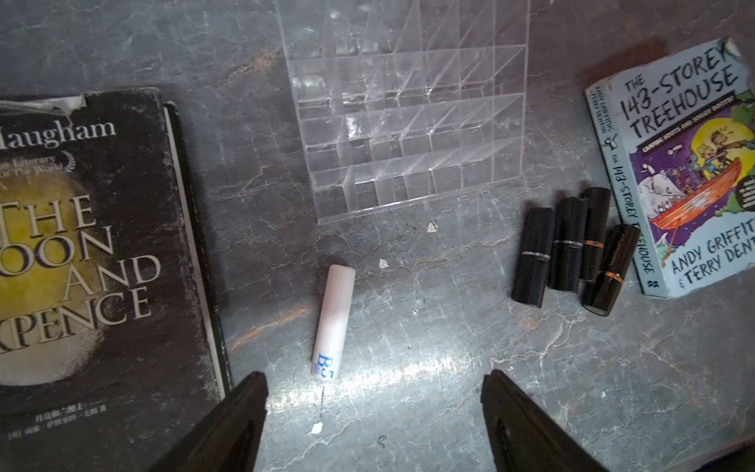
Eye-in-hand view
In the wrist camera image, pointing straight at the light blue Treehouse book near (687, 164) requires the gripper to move up.
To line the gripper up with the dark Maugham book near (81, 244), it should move 0.16 m to the left and 0.02 m up.
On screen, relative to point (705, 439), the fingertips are higher.
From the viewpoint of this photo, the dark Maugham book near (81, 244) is 0.14 m away.
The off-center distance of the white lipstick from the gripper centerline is 0.03 m to the left.
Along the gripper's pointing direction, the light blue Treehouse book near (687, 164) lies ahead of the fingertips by 0.18 m.
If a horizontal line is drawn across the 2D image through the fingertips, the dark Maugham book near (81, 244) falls above it.
